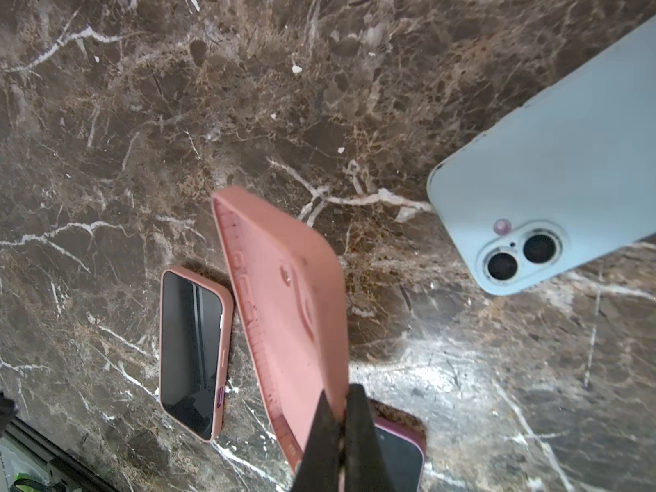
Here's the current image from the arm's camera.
nearer of the point at [406, 282] and the pale blue phone @ [588, 162] = the pale blue phone @ [588, 162]
estimated depth of the point at [116, 167] = 10.7 in
the point at [474, 96] camera depth = 5.4 in
the point at [586, 25] depth value = 4.5 in
estimated depth of the point at [265, 199] = 8.0 in
